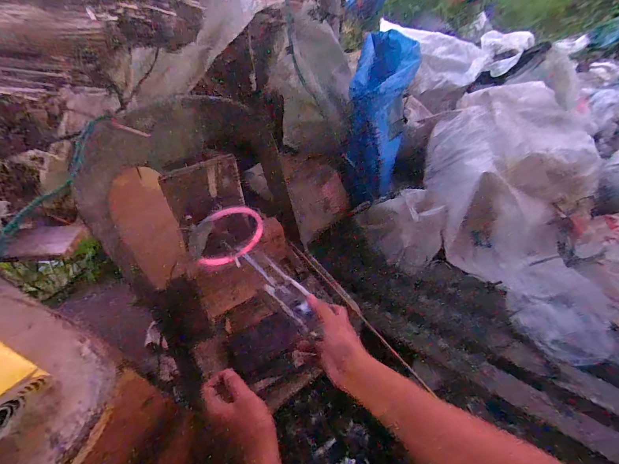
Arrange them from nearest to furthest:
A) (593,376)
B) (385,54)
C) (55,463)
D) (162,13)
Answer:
(55,463) → (162,13) → (593,376) → (385,54)

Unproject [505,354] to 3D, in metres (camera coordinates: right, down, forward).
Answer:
(0.609, 0.380, 0.948)

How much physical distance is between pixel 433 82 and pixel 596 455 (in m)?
1.739

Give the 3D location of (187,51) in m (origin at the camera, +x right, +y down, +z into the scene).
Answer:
(-0.270, -0.398, 0.673)

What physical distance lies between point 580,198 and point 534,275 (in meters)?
0.304

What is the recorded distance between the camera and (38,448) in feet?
0.836

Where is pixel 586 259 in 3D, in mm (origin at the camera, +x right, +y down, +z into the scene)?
(953, 96, 1051)

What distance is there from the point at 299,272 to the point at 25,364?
474mm

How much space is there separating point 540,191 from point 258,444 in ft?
3.788

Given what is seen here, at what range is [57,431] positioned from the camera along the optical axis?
263mm

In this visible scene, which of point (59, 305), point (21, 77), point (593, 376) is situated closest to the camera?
point (59, 305)

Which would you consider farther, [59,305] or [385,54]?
[385,54]

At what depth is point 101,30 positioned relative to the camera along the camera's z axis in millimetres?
578

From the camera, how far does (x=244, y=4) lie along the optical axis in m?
0.702

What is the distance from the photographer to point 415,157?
1351 mm

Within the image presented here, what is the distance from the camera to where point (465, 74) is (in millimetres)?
1705

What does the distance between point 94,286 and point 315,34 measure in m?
1.030

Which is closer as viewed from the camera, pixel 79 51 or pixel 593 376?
pixel 79 51

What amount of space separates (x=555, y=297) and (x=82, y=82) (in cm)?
140.4

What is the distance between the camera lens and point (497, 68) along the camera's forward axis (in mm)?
1720

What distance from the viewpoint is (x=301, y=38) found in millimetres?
1056

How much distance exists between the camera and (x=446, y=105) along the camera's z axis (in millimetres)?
1774

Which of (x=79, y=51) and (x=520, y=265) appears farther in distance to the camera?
(x=520, y=265)
